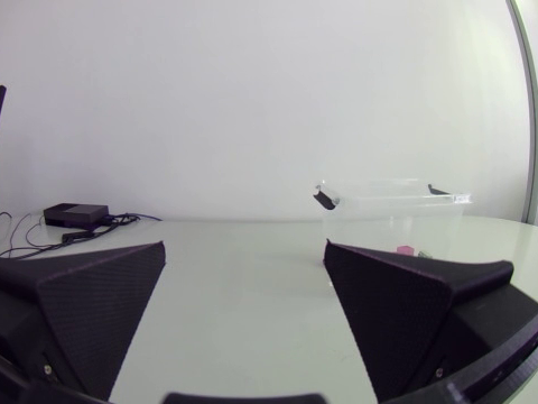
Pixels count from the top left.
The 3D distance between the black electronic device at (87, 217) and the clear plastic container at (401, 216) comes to 82 centimeters.
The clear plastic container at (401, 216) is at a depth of 34 centimeters.
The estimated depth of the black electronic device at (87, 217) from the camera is 69 centimeters.
